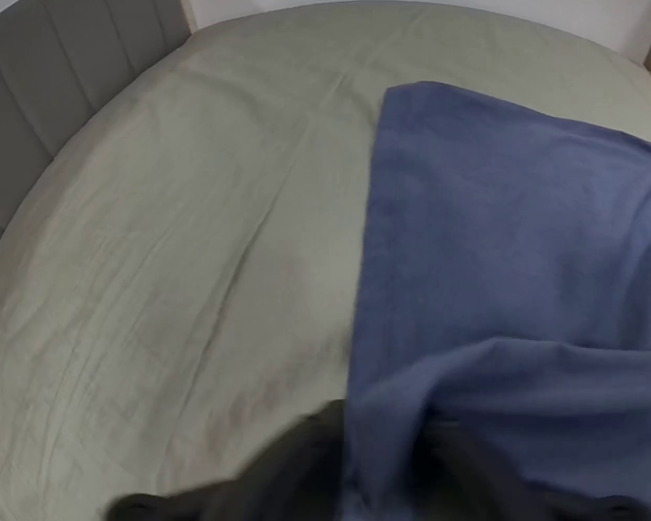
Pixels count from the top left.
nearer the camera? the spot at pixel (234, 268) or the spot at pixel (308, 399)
the spot at pixel (308, 399)
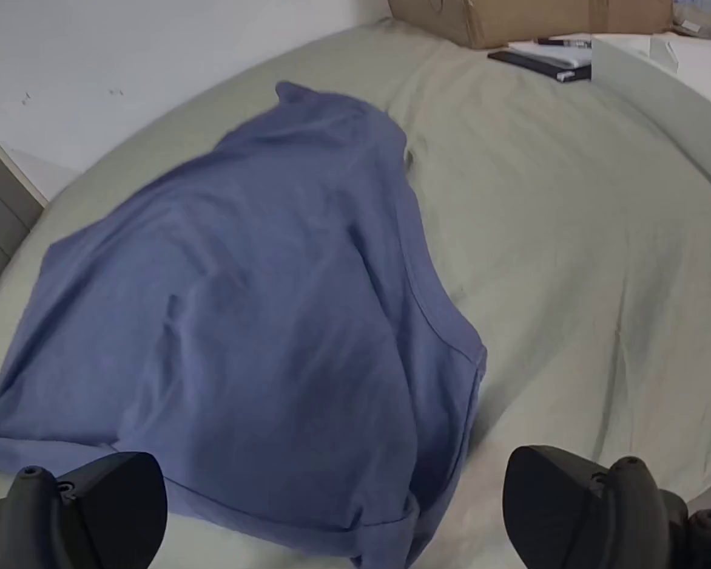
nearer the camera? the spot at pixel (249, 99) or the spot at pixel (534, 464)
the spot at pixel (534, 464)
